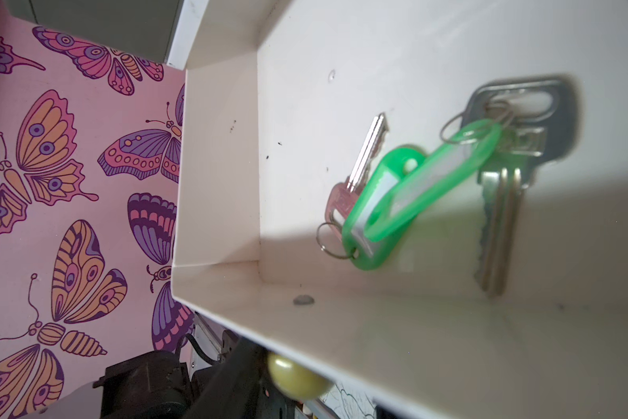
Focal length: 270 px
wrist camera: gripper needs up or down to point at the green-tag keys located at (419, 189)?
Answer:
Up
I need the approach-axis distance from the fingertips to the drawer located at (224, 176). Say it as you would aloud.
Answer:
Four inches
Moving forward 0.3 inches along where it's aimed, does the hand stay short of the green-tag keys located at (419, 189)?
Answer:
Yes
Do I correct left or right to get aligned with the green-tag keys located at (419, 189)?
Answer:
Right
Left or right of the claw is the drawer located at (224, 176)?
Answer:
Left
